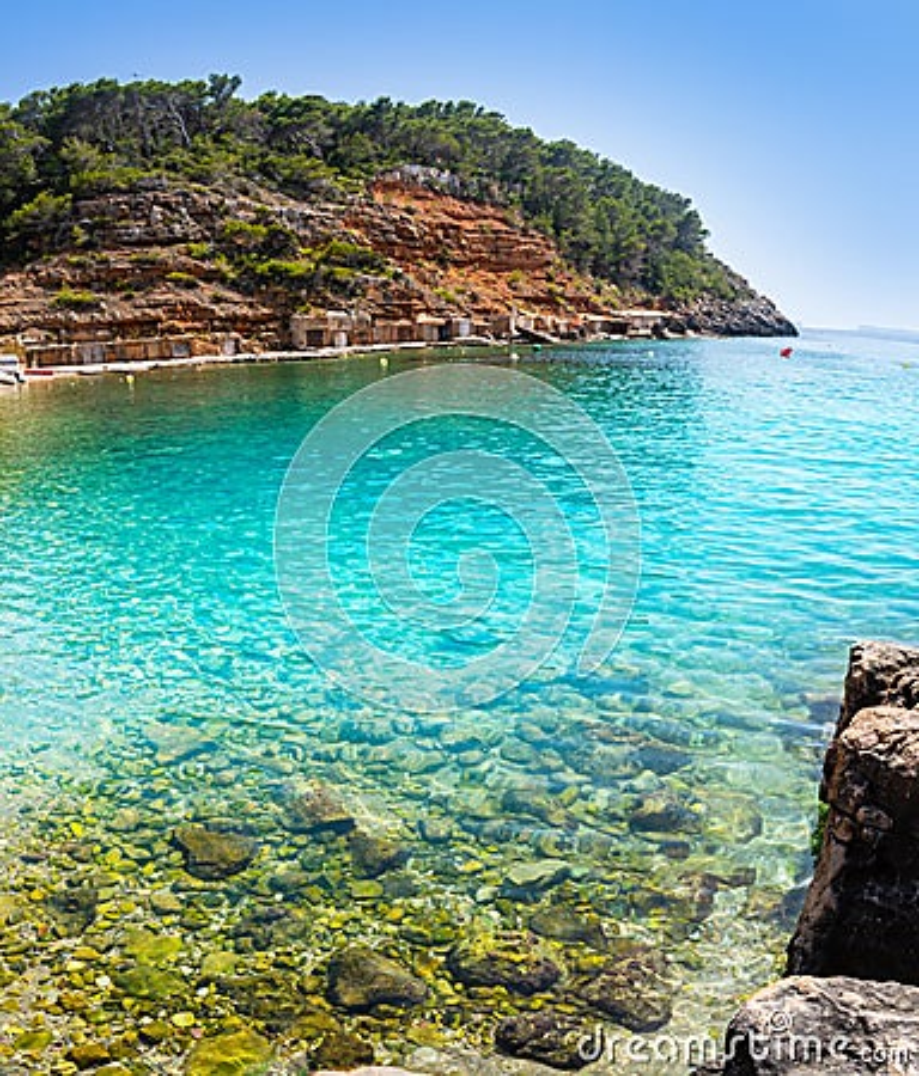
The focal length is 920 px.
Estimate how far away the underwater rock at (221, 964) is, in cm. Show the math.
Edge pixels: (201, 966), (235, 966)
Actual size ≈ 19.1 cm
Size in the image = 235 - 201 = 34 px
Distance from the camera = focal length · actual size / size in the image = 920 · 19.1 / 34 = 516.8 cm
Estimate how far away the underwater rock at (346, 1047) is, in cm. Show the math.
Edge pixels: (310, 1058), (374, 1057)
Actual size ≈ 31.1 cm
Size in the image = √((374 - 310)² + (1058 - 1057)²) = 64 px
Distance from the camera = focal length · actual size / size in the image = 920 · 31.1 / 64 = 447.1 cm
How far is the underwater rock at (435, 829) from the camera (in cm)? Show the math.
Edge pixels: (417, 829), (455, 829)
Actual size ≈ 26.6 cm
Size in the image = 455 - 417 = 38 px
Distance from the camera = focal length · actual size / size in the image = 920 · 26.6 / 38 = 644.0 cm
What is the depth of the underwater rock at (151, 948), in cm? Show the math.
Edge pixels: (120, 940), (178, 955)
Actual size ≈ 34.0 cm
Size in the image = √((178 - 120)² + (955 - 940)²) = 60 px
Distance from the camera = focal length · actual size / size in the image = 920 · 34.0 / 60 = 521.3 cm
